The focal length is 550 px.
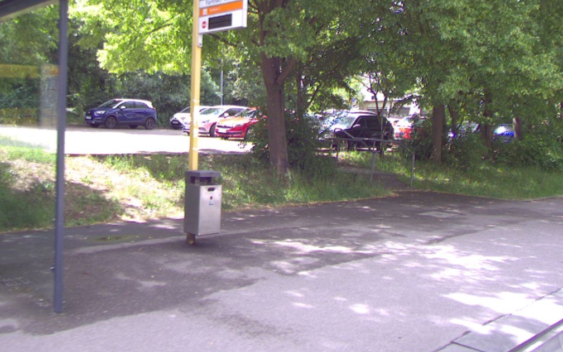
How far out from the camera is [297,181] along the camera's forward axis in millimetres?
12596

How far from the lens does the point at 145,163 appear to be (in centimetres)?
1163

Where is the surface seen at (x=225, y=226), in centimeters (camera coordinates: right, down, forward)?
(-81, 69, 783)

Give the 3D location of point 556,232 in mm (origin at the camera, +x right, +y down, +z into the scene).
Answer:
(3965, 781, 8998)

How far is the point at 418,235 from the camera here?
7998 millimetres

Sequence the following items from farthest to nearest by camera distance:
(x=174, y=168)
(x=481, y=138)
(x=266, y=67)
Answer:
(x=481, y=138)
(x=266, y=67)
(x=174, y=168)

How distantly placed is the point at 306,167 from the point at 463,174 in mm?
6460

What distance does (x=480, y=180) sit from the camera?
17.8 m

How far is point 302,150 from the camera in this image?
14.8 meters

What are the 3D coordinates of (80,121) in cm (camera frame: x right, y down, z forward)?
(-1093, -281, 2887)

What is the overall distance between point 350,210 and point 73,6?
292 inches

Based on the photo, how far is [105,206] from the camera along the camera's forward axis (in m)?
8.46

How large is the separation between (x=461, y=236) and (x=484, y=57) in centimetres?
443

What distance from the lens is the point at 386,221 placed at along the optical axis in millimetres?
9232

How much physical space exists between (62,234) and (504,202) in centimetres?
981

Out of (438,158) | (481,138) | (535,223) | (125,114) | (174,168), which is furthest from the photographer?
(125,114)

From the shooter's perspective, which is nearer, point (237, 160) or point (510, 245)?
point (510, 245)

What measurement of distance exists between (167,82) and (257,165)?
22474 millimetres

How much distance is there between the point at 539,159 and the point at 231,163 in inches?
643

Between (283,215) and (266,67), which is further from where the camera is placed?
(266,67)

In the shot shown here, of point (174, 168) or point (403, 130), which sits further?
point (403, 130)

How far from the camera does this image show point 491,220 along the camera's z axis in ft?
32.8

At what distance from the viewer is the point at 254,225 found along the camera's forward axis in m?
8.16
